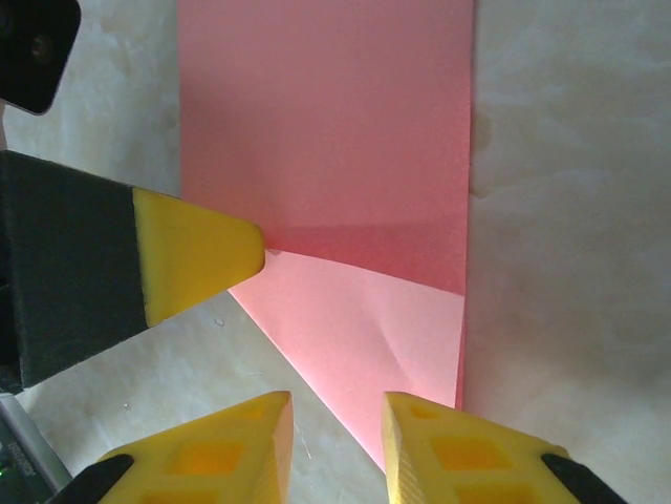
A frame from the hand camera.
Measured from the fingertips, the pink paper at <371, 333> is 62 mm away.
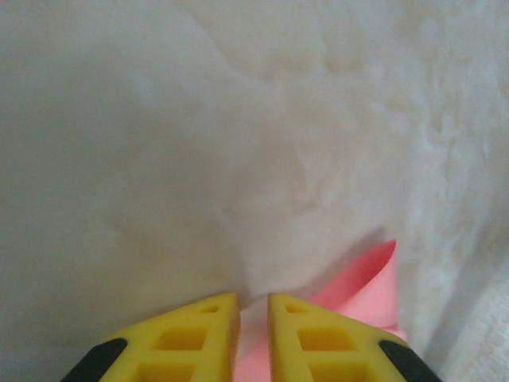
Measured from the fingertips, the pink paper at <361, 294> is 61 mm away.
